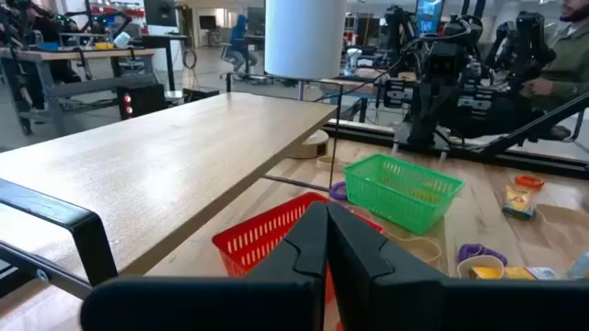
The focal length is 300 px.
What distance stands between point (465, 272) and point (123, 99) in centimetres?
383.8

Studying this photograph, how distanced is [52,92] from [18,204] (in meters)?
3.730

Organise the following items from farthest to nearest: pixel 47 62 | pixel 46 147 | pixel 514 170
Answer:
pixel 47 62, pixel 514 170, pixel 46 147

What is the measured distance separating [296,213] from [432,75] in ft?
1.170

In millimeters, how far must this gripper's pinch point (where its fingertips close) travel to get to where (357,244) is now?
37

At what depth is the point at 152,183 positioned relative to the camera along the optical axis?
0.216 meters

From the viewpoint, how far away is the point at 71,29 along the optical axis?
10.640 ft

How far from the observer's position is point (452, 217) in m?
0.440

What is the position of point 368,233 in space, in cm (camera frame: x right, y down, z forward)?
(1.9, 1.7, 7.8)

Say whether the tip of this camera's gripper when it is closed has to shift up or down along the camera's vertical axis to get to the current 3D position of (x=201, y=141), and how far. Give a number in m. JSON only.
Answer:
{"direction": "up", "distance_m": 0.046}

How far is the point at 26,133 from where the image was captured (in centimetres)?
311.2

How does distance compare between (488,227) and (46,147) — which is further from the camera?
(488,227)

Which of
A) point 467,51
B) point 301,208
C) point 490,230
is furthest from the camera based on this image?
point 467,51

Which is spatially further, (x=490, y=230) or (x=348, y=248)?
(x=490, y=230)

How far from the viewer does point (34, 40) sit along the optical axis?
298.7 cm

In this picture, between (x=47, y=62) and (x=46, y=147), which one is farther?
(x=47, y=62)

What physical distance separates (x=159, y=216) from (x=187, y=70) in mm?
4162

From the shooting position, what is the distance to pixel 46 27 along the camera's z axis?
3005mm

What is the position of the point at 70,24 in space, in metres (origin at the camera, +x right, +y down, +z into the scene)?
(-2.474, -1.573, 3.226)

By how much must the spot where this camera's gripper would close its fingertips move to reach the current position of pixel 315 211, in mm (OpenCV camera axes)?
(-4, -5, -15)

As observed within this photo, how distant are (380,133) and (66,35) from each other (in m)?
3.761

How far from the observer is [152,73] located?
11.679ft

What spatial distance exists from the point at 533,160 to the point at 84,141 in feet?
2.613

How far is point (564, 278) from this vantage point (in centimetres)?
33.3

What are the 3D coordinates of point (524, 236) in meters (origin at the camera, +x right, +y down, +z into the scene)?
(0.307, 0.093, 0.398)

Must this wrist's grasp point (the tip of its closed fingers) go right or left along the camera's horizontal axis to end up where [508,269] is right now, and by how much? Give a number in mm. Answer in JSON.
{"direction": "right", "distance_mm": 223}

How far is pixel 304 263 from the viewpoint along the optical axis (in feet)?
0.206
